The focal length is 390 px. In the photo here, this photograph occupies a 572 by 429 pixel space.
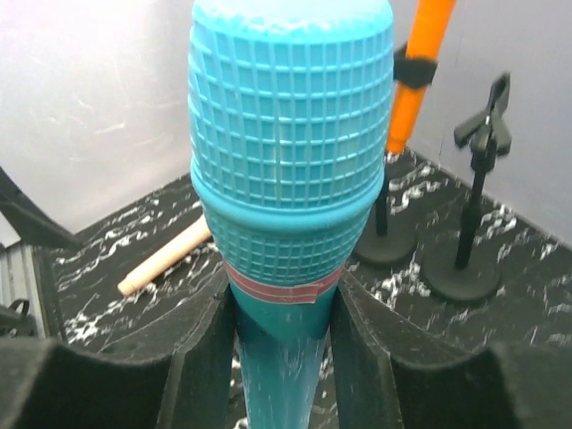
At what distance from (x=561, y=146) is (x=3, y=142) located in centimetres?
88.7

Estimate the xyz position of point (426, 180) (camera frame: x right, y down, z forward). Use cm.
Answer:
(25.5, -6.2, 70.6)

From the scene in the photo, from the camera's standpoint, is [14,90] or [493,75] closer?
[493,75]

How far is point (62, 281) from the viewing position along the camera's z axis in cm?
71.6

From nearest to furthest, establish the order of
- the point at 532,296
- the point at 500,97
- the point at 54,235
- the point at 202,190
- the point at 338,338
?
1. the point at 202,190
2. the point at 338,338
3. the point at 500,97
4. the point at 54,235
5. the point at 532,296

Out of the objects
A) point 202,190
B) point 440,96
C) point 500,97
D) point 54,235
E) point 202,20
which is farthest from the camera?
point 440,96

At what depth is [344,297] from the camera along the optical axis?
10.8 centimetres

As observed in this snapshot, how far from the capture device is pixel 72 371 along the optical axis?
0.121 feet

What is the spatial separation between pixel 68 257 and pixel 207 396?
2.592ft

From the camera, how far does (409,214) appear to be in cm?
66.2

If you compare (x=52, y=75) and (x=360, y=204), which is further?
(x=52, y=75)

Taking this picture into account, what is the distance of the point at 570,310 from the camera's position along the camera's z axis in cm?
49.8

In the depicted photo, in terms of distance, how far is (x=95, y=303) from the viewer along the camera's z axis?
0.665m

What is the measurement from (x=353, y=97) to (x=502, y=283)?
57.2 cm

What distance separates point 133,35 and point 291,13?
76.1 cm

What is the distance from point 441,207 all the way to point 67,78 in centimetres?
69.0

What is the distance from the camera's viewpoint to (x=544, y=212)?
57.4 cm

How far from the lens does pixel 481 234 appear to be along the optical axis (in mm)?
605

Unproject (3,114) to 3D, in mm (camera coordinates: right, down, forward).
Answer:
(-487, -172, 671)

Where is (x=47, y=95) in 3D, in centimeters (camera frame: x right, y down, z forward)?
(-42.2, -20.9, 68.8)

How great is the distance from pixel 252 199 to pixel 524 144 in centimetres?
59.6

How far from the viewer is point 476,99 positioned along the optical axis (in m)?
0.587
